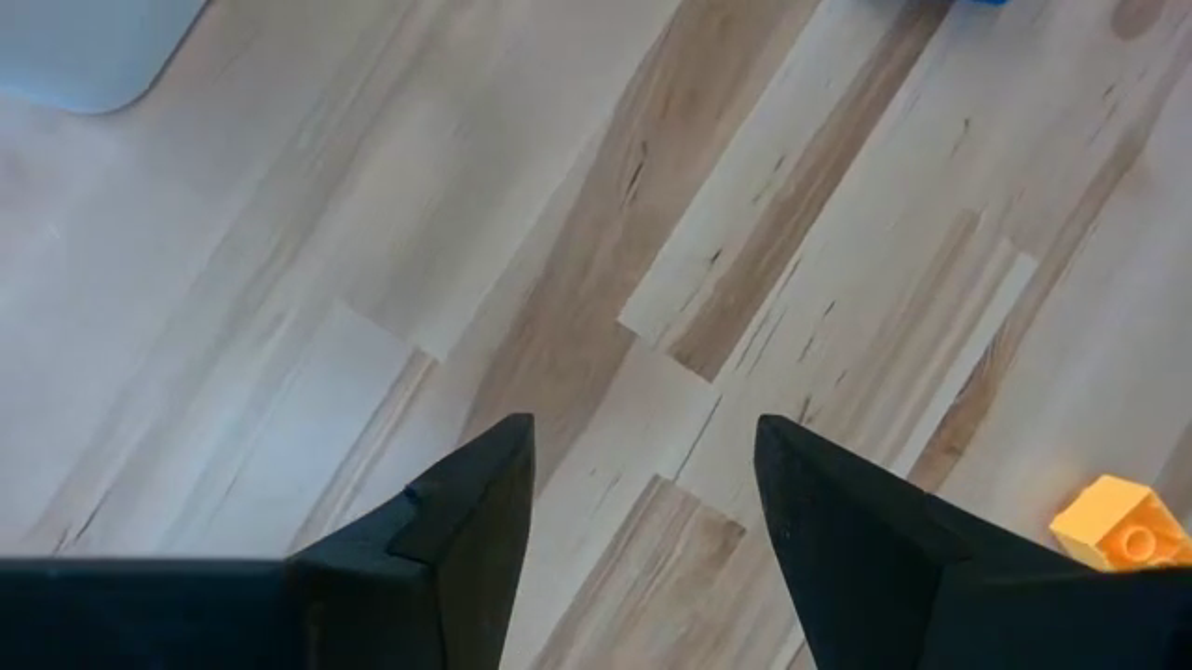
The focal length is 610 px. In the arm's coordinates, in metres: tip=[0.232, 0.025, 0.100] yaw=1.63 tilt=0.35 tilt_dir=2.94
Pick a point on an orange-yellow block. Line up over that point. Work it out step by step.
Orange-yellow block: at (1120, 531)
Spot straight below the gripper: (600, 388)
Error right in the image ≈ 0.192 m
Error up in the image ≈ -0.053 m
Image right, in the arm's axes = (cos(yaw), sin(yaw)) = (cos(1.63), sin(1.63)) = (-0.059, 0.998)
Image up, in the arm's axes = (-sin(yaw), cos(yaw)) = (-0.998, -0.059)
Move = error right × image right + error up × image up = 0.192 × (-0.059, 0.998) + (-0.053) × (-0.998, -0.059) = (0.042, 0.195) m
Target = tip + move = (0.232, 0.025) + (0.042, 0.195) = (0.274, 0.220) m
Distance to move = √(0.042² + 0.195²) = 0.199 m
Lined up to begin with (within 0.02 m)? 0.199 ≥ 0.02, so no
